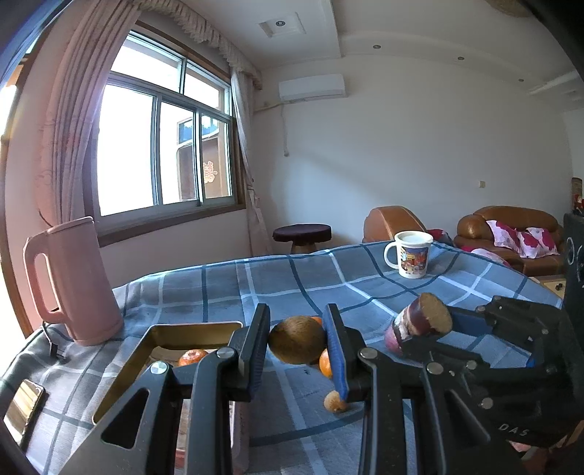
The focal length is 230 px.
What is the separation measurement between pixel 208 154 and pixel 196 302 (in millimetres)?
2044

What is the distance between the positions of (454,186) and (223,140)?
276.9 cm

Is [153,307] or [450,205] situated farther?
[450,205]

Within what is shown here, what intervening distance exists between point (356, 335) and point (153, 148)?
171.4 centimetres

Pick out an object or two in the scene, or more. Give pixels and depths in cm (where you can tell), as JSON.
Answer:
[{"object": "brown round fruit", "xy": [296, 339], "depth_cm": 10.0}, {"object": "phone", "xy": [24, 406]}, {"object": "small brown fruit", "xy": [334, 401], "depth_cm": 18.0}, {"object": "printed white mug", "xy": [410, 253], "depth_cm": 46.8}, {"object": "pink kettle", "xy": [73, 281]}]

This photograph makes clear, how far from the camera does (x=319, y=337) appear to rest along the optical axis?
0.340 feet

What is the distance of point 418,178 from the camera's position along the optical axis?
2243 millimetres

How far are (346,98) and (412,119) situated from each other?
824 mm

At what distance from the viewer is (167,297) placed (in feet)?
1.375

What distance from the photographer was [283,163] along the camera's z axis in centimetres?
259.8

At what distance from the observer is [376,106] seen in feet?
6.960

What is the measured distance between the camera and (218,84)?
192.1 cm

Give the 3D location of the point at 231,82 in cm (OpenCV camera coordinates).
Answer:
(-68.2, -186.4, 187.4)

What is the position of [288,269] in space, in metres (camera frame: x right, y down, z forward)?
(-0.012, 0.040, 0.515)

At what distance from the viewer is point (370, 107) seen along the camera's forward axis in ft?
7.040

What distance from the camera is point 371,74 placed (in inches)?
78.81

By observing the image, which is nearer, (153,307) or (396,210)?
(153,307)

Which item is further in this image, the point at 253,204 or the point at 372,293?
the point at 253,204
